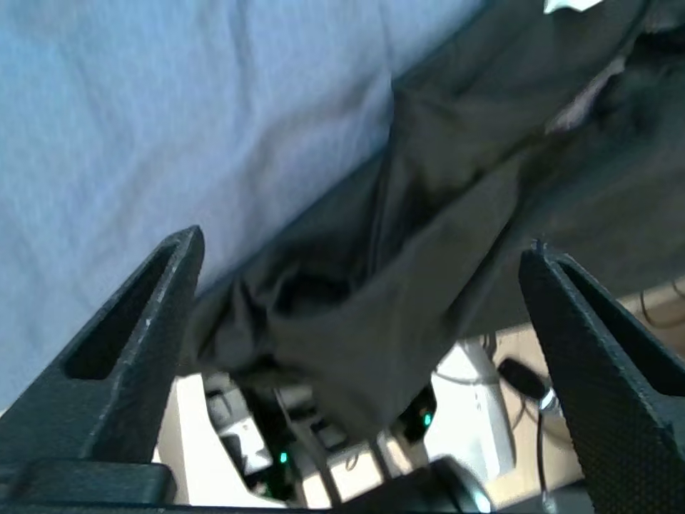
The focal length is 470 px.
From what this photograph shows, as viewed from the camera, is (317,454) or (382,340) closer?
(382,340)

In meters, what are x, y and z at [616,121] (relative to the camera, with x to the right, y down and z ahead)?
(0.133, -0.066, 0.231)

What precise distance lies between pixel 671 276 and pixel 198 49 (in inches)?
10.49

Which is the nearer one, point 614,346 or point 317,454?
point 614,346

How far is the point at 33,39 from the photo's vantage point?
173 millimetres

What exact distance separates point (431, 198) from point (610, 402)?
140mm

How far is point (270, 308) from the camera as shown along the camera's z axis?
8.51 inches

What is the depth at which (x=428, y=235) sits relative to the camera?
21.2cm

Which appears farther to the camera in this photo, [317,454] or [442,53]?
[317,454]

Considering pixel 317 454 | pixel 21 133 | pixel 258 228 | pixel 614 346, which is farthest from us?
pixel 317 454

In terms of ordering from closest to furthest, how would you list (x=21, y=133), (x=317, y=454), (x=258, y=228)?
(x=21, y=133) < (x=258, y=228) < (x=317, y=454)

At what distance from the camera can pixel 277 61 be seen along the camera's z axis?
7.85 inches

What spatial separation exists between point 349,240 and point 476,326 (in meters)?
0.10

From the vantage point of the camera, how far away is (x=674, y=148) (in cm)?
22.7

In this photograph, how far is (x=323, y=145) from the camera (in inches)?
8.69

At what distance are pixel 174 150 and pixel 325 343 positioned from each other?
111mm

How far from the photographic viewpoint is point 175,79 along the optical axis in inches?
7.45

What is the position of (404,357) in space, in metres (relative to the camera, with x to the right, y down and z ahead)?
(0.032, 0.053, 0.246)

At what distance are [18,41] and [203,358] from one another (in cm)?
15.8

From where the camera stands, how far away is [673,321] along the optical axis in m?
1.17

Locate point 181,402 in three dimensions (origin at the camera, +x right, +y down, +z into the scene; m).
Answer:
(-0.214, 0.194, 0.606)

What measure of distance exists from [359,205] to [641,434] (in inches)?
6.22

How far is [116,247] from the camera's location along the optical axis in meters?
0.21
